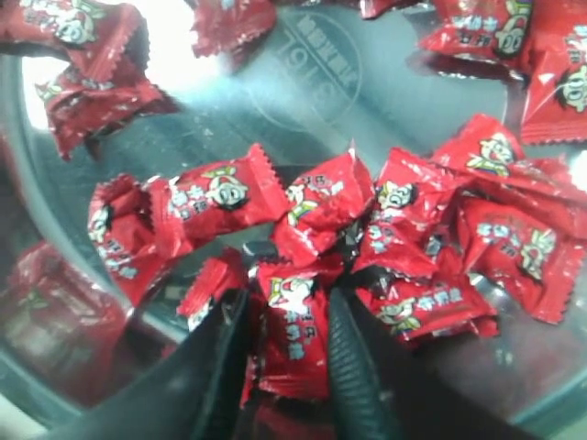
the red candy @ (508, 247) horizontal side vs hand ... right
